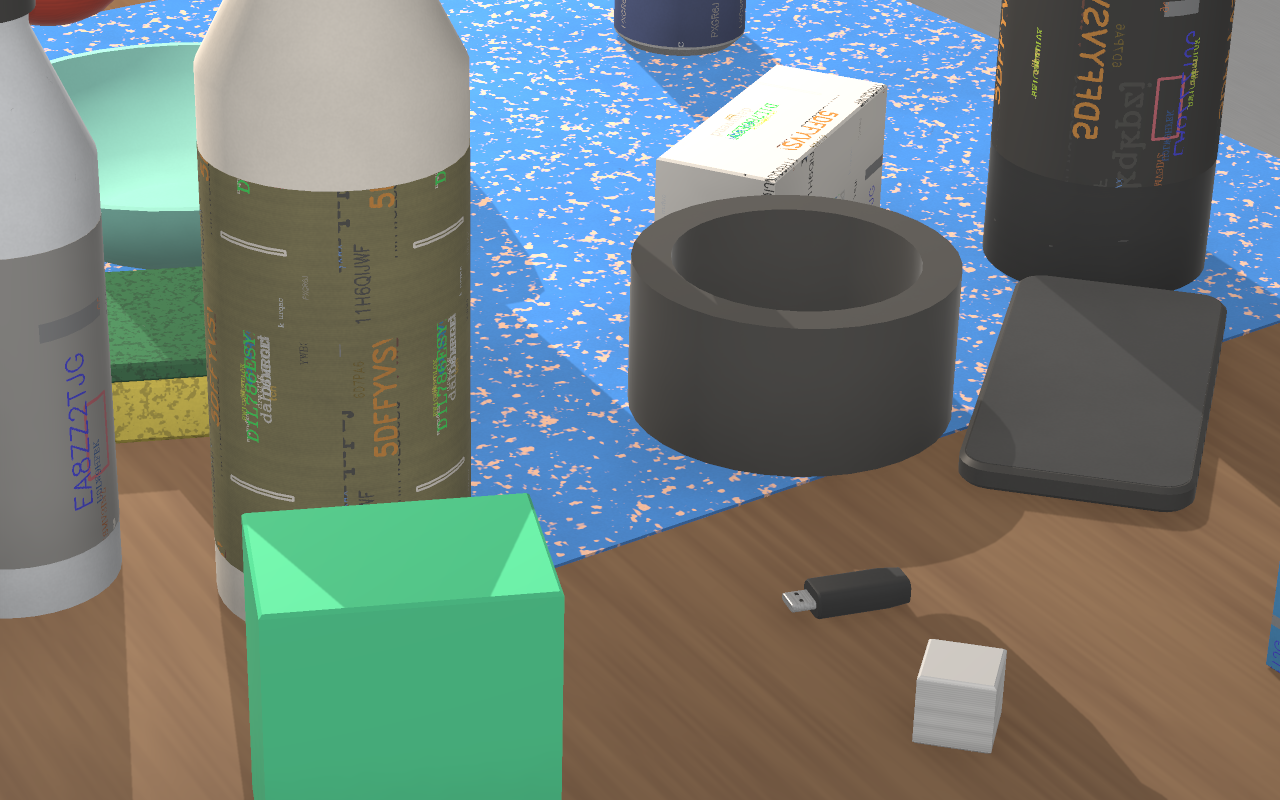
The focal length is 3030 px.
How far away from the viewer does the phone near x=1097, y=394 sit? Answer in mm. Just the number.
925
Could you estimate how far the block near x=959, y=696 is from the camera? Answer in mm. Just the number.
755
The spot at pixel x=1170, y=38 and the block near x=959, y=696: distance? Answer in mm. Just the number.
301
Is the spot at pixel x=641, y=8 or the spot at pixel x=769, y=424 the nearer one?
spot at pixel x=769, y=424
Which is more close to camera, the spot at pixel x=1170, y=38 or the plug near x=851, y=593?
plug near x=851, y=593
